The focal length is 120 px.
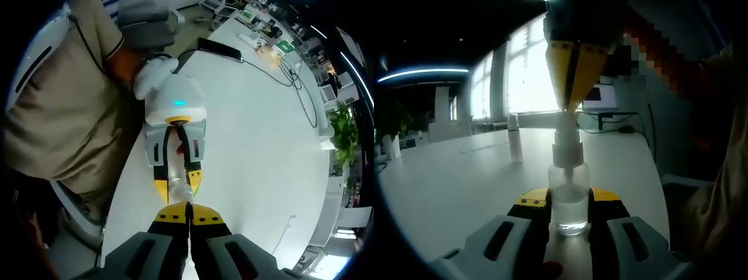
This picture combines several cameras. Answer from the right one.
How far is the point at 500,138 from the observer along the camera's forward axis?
65.9 centimetres

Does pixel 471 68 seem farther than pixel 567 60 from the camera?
Yes

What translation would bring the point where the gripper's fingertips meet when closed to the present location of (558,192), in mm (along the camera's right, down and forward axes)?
(-3, -8, -37)

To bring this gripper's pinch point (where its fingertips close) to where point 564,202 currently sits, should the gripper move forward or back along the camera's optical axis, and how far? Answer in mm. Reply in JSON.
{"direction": "back", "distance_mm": 38}

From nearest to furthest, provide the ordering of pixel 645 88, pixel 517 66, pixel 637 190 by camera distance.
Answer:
1. pixel 637 190
2. pixel 645 88
3. pixel 517 66

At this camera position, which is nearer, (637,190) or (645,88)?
(637,190)

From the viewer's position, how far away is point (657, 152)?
2.879ft

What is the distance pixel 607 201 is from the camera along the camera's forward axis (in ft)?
0.255

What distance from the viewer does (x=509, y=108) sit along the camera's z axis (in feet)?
6.666

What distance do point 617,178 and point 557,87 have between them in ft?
0.587

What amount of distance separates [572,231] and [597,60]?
0.144 metres

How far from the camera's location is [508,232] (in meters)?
0.046

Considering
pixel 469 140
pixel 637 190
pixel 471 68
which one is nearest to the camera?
pixel 637 190

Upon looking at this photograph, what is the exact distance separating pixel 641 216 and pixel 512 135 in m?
0.286

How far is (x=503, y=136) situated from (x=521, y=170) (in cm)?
57.0

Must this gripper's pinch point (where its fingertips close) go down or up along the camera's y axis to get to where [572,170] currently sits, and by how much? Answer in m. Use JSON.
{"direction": "up", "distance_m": 0.026}

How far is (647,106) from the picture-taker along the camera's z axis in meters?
0.859

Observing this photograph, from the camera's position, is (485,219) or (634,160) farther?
(634,160)

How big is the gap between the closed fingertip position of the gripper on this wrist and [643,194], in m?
0.116

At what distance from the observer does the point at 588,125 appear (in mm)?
1080

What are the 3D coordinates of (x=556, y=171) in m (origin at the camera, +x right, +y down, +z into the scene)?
(-0.006, 0.025, 0.086)

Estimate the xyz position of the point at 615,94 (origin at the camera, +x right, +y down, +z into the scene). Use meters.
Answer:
(0.442, -0.361, 0.975)

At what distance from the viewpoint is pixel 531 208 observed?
6.9cm

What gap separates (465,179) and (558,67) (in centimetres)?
26.0

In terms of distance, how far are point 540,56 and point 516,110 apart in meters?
0.969

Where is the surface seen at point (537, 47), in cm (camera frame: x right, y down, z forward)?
(-42.9, -140.0, 155.5)

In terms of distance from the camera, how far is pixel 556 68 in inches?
3.01
